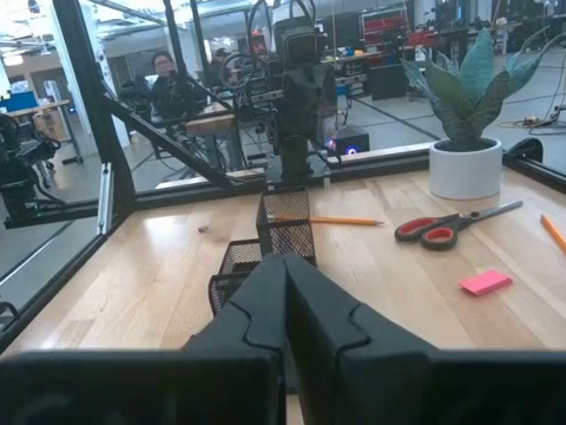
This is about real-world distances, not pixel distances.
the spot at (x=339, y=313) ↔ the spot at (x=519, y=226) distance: 20.2 in
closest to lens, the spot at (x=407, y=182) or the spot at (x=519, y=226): The spot at (x=519, y=226)
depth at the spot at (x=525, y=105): 163.2 in
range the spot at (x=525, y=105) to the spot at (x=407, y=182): 167.2 in
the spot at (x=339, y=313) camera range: 2.8 in
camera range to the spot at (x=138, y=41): 151.7 in
